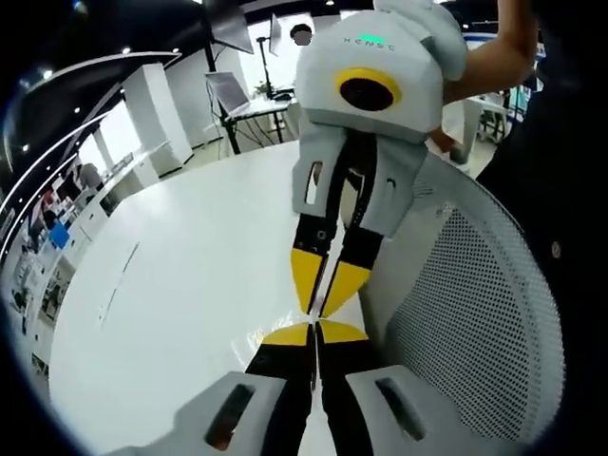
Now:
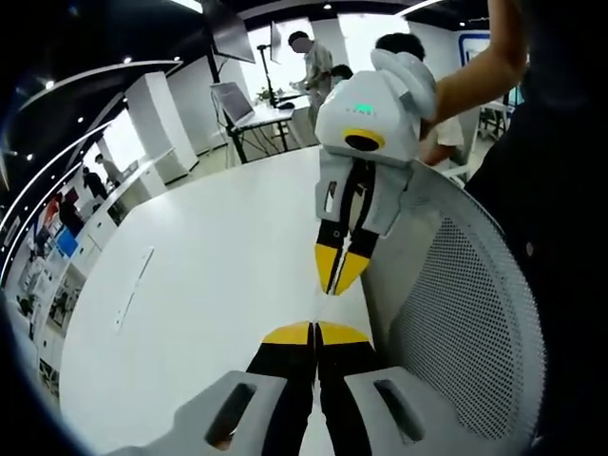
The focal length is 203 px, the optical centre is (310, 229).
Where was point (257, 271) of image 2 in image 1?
[245, 265]
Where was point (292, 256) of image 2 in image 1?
[282, 249]
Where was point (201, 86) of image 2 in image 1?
[199, 80]
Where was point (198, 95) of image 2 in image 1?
[195, 88]
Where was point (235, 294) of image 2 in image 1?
[220, 290]
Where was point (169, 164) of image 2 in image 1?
[164, 157]
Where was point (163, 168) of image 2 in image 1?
[158, 160]
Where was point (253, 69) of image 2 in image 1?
[251, 62]
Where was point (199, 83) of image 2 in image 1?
[196, 76]
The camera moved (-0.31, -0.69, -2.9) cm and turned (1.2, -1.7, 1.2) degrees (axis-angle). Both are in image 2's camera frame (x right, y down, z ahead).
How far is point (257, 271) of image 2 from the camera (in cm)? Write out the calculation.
Match in image 1: (245, 265)
Lens distortion: small
Without the rotation = (245, 265) rotated by (-1.2, 1.7, -1.2) degrees = (252, 270)
Disparity in x = 252 - 257 = -5 px, too small to triangulate
Depth ≈ 35.8 cm
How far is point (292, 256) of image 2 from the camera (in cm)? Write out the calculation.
Match in image 1: (282, 249)
Lens distortion: small
Without the rotation = (282, 249) rotated by (-1.2, 1.7, -1.2) degrees = (289, 254)
Disparity in x = 289 - 292 = -3 px, too small to triangulate
Depth ≈ 36.8 cm
